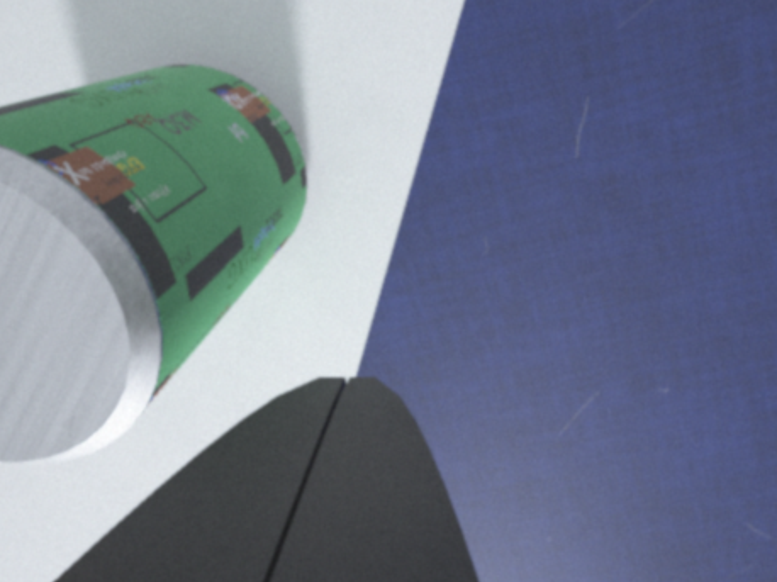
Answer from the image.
Prompt: My fingers need to get to the can. Left or right, up or down, forward or back, by how much each? (in inches)
Response: left 1.7, up 1.3, back 0.1

Prompt: If the gripper moves 2 in in the direction it points, is it still short of the spot at pixel [352, 318], or not? Write 1 for yes and 0 for no.
Response: 1

